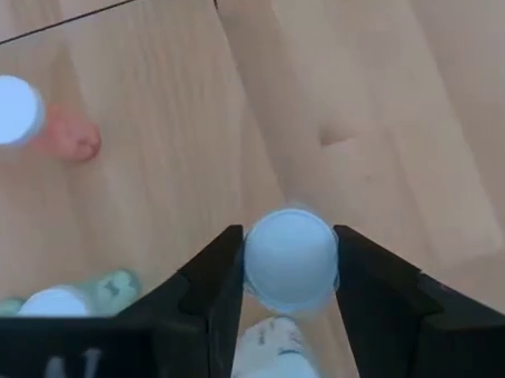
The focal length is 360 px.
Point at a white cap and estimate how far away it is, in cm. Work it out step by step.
Position in the image: (6, 103)
Opposite edges: (6, 76), (6, 143)
Size in the image = 143 - 76 = 67 px
Real size ~ 2.6 cm
Depth = focal length * real size / size in the image = 360 * 2.6 / 67 = 14.0 cm
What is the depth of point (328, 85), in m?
0.244
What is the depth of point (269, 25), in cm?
24.8
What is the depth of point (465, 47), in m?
0.246
